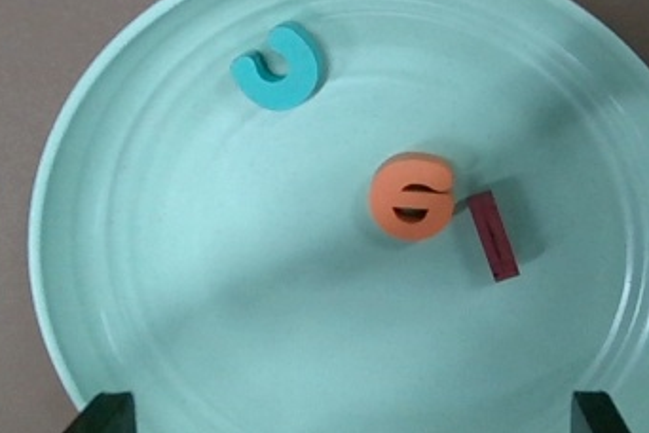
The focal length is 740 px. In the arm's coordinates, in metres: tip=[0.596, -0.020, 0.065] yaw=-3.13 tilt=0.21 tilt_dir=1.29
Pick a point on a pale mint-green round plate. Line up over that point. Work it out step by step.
Pale mint-green round plate: pixel (352, 397)
Spot straight below the gripper: (381, 270)
Gap right in the picture ≈ -0.011 m
Gap up in the picture ≈ -0.045 m
Picture right, in the arm's axes = (cos(yaw), sin(yaw)) = (cos(-3.13), sin(-3.13)) = (-1.000, -0.012)
Picture up, in the arm's axes = (-sin(yaw), cos(yaw)) = (0.012, -1.000)
Move = gap right · picture right + gap up · picture up = -0.011 · (-1.000, -0.012) + (-0.045) · (0.012, -1.000) = (0.010, 0.045) m
Goal = tip + move = (0.596, -0.020) + (0.010, 0.045) = (0.606, 0.025) m
Distance to move = √(0.010² + 0.045²) = 0.046 m
Lined up already (within 0.02 m)? 0.046 ≥ 0.02, so no
